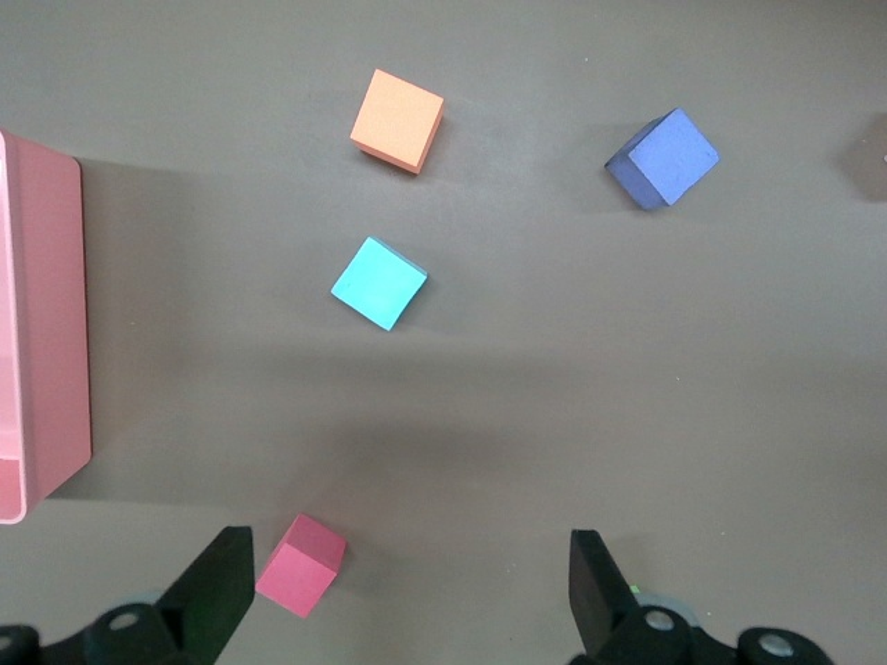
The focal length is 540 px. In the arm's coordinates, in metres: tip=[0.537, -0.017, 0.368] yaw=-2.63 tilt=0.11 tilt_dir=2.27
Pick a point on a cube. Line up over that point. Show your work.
Cube: at (398, 118)
Spot straight below the gripper: (429, 326)
Offset right in the picture ≈ -0.021 m
Offset up in the picture ≈ 0.185 m
Picture right, in the arm's axes = (cos(yaw), sin(yaw)) = (cos(-2.63), sin(-2.63)) = (-0.872, -0.490)
Picture up, in the arm's axes = (-sin(yaw), cos(yaw)) = (0.490, -0.872)
Move = offset right · picture right + offset up · picture up = -0.021 · (-0.872, -0.490) + 0.185 · (0.490, -0.872) = (0.109, -0.151) m
Target = tip + move = (0.537, -0.017) + (0.109, -0.151) = (0.646, -0.168) m
Length of the move = √(0.109² + (-0.151)²) = 0.186 m
Lined up already (within 0.02 m)? 0.186 ≥ 0.02, so no
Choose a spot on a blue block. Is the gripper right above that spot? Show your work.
Blue block: at (667, 158)
Spot straight below the gripper: (429, 326)
Offset right in the picture ≈ 0.205 m
Offset up in the picture ≈ 0.151 m
Picture right, in the arm's axes = (cos(yaw), sin(yaw)) = (cos(-2.63), sin(-2.63)) = (-0.872, -0.490)
Picture up, in the arm's axes = (-sin(yaw), cos(yaw)) = (0.490, -0.872)
Move = offset right · picture right + offset up · picture up = 0.205 · (-0.872, -0.490) + 0.151 · (0.490, -0.872) = (-0.105, -0.232) m
Target = tip + move = (0.537, -0.017) + (-0.105, -0.232) = (0.432, -0.249) m
Length of the move = √((-0.105)² + (-0.232)²) = 0.255 m
Lined up (within 0.02 m)? 0.255 ≥ 0.02, so no
